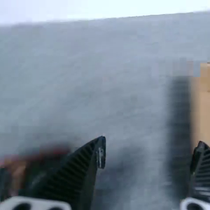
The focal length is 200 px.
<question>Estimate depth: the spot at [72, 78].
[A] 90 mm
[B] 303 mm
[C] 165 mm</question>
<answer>[B] 303 mm</answer>
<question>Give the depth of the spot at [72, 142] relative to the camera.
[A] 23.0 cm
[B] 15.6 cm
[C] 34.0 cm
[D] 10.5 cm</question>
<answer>[A] 23.0 cm</answer>
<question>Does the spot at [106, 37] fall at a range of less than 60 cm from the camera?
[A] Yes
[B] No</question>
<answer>[A] Yes</answer>
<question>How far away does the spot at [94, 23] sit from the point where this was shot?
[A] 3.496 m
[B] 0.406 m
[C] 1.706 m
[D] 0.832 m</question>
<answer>[B] 0.406 m</answer>
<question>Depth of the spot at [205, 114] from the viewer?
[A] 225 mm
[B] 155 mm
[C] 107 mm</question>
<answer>[A] 225 mm</answer>
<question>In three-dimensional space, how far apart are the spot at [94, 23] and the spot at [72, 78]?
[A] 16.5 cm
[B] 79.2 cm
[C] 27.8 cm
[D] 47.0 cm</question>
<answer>[A] 16.5 cm</answer>
